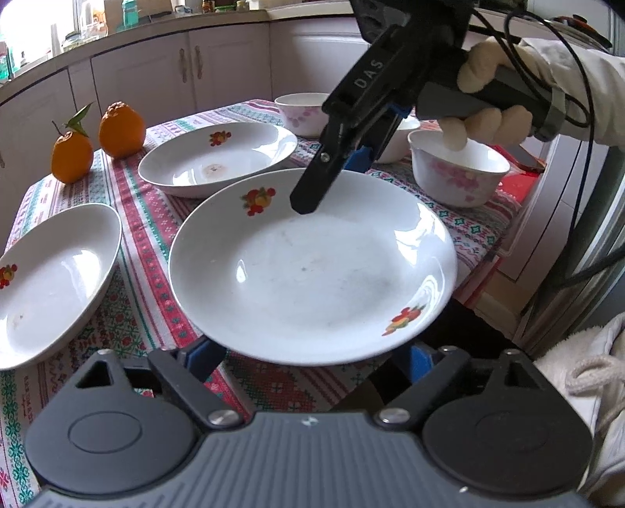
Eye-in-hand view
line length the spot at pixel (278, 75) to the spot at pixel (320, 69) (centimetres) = 26.5
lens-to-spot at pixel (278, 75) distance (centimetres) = 108.1
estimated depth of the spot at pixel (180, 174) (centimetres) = 31.0
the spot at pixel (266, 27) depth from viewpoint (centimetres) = 93.3
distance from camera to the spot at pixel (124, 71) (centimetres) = 69.2
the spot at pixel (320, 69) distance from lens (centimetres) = 91.1
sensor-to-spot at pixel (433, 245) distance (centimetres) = 17.0
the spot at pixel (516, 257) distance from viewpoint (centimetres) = 73.3
